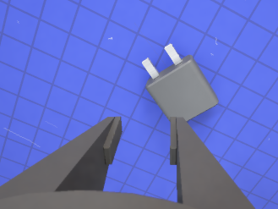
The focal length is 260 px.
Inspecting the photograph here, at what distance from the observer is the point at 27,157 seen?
0.28m

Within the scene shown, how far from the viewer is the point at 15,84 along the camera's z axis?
0.808 ft

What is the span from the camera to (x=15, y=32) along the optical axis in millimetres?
225

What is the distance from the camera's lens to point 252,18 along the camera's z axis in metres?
0.19

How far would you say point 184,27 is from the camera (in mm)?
202
